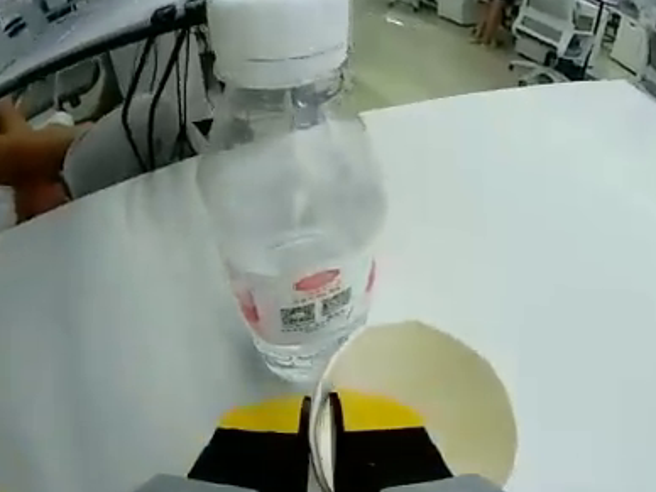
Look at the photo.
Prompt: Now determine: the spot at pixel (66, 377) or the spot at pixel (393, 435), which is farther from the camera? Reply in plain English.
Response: Between the spot at pixel (66, 377) and the spot at pixel (393, 435), the object deeper in the scene is the spot at pixel (66, 377).

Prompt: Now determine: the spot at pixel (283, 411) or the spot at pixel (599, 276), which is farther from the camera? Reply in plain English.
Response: Between the spot at pixel (283, 411) and the spot at pixel (599, 276), the object deeper in the scene is the spot at pixel (599, 276).

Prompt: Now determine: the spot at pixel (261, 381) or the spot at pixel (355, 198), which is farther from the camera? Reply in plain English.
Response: Between the spot at pixel (261, 381) and the spot at pixel (355, 198), the object deeper in the scene is the spot at pixel (261, 381).

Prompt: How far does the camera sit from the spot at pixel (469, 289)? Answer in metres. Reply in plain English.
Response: The spot at pixel (469, 289) has a depth from the camera of 0.219 m.

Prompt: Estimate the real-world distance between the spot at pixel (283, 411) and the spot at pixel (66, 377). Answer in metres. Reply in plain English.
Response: The spot at pixel (283, 411) and the spot at pixel (66, 377) sit about 0.172 m from each other.

